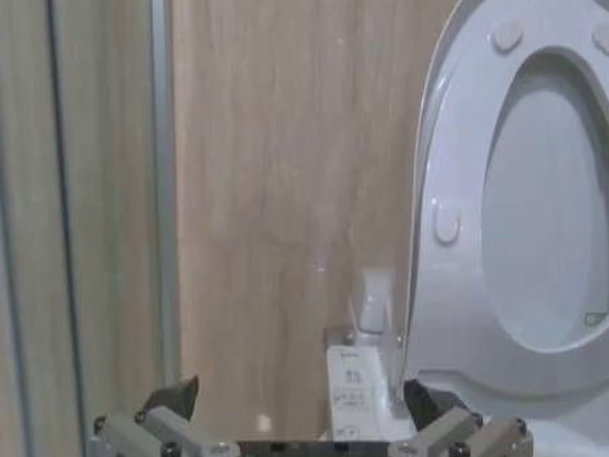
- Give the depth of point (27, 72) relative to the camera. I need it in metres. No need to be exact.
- approximately 0.51 m
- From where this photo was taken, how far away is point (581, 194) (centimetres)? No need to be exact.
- approximately 65 cm
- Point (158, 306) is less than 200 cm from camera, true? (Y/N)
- Y
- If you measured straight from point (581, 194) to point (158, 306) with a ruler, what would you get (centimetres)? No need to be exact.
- approximately 84 cm
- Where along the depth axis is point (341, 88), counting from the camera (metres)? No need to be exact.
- approximately 0.92 m
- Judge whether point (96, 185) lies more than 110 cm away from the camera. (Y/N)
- N
